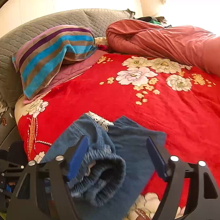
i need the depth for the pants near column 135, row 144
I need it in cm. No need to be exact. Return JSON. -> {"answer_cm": 17}
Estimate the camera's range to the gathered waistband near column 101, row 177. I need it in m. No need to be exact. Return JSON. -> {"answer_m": 0.12}
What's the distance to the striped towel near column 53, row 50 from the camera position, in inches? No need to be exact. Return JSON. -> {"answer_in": 18}
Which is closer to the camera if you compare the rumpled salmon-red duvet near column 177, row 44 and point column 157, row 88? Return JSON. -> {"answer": "point column 157, row 88"}
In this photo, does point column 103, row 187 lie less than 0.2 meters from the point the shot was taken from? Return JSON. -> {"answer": true}
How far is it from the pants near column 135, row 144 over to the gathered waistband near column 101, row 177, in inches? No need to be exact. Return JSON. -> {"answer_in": 3}
